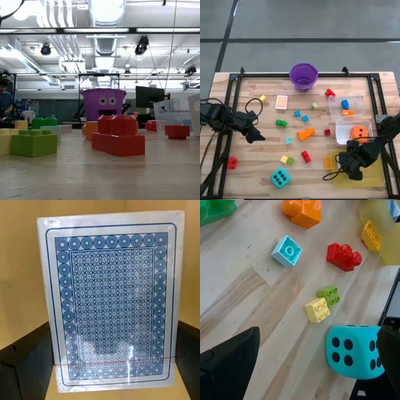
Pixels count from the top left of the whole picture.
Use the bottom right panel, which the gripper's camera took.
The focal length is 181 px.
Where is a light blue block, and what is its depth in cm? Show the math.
Position in the image: (287, 250)
Edge pixels: (276, 243), (298, 259)
Apparent size = sqrt((298 - 276)^2 + (259 - 243)^2) = 27 px
Physical size ≈ 3.7 cm
Depth = focal length * physical size / apparent size = 181 * 3.7 / 27 = 24.8 cm
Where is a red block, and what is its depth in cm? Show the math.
Position in the image: (344, 255)
Edge pixels: (328, 247), (358, 265)
Apparent size = sqrt((358 - 328)^2 + (265 - 247)^2) = 35 px
Physical size ≈ 6.7 cm
Depth = focal length * physical size / apparent size = 181 * 6.7 / 35 = 34.6 cm
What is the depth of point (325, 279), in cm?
33.2
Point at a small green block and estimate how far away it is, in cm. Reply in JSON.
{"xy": [329, 294], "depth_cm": 30.3}
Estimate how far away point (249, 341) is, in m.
0.090
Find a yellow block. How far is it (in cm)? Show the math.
Position in the image: (317, 309)
Edge pixels: (307, 314), (328, 307)
Apparent size = sqrt((328 - 307)^2 + (314 - 307)^2) = 22 px
Physical size ≈ 3.7 cm
Depth = focal length * physical size / apparent size = 181 * 3.7 / 22 = 30.4 cm
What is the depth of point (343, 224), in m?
0.371
